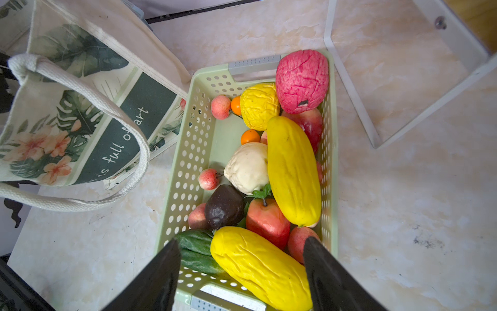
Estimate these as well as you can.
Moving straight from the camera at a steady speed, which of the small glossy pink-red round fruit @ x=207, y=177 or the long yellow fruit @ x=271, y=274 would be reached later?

The small glossy pink-red round fruit.

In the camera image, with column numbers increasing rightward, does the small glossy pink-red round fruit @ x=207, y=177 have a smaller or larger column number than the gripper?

Smaller.

